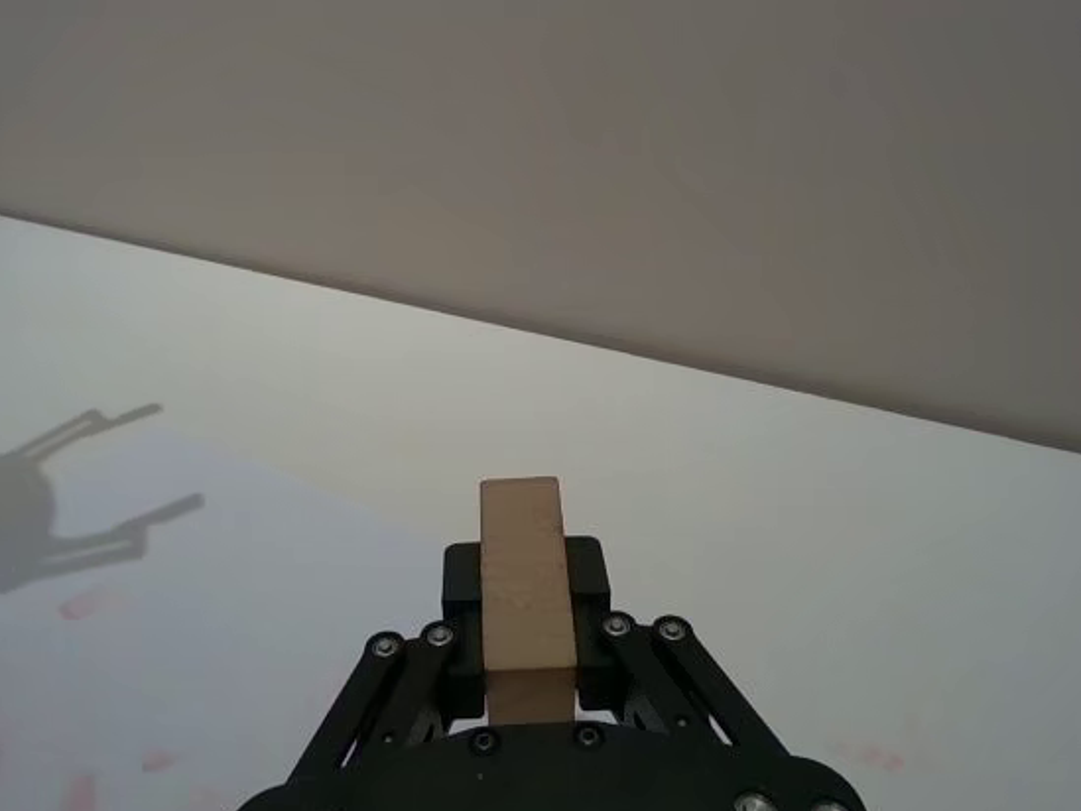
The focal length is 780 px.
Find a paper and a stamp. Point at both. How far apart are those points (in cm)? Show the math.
Paper: at (111, 680), depth ≈ 28.1 cm
Stamp: at (520, 534), depth ≈ 15.6 cm
Offset in the image plane ≈ 16.9 cm
Depth offset = 28.1 − 15.6 = 12.5 cm
Straight-line distance = √(offset in the image plane² + depth offset²) = √(16.9² + 12.5²) = 21.0 cm
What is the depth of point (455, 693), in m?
0.14
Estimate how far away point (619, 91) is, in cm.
37.6
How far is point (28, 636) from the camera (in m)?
0.30
